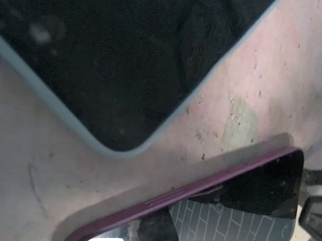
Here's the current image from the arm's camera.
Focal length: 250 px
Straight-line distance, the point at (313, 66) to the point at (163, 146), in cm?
12.1 cm
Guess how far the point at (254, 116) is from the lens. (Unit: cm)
13.3 cm
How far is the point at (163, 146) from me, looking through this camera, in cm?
10.2 cm
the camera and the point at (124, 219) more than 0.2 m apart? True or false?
False
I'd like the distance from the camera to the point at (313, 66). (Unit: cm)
15.9 cm
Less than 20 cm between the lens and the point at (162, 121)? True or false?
True
